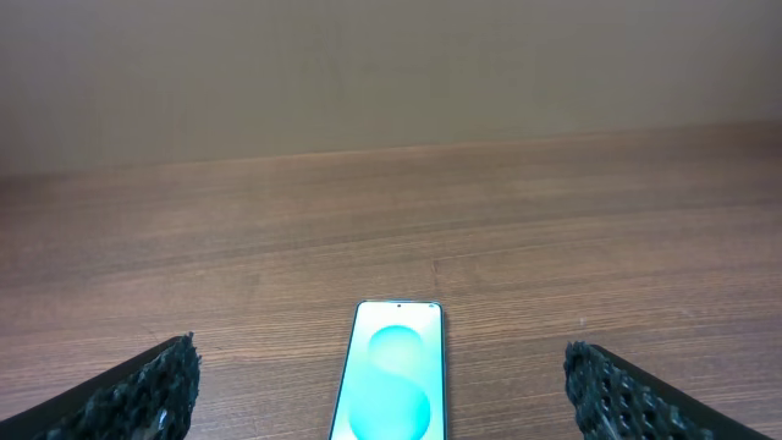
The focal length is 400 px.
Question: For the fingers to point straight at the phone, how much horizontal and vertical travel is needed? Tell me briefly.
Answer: Go 0.1 cm right and 14.3 cm down.

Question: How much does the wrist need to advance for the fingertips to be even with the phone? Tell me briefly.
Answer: 11.7 cm in the pointing direction.

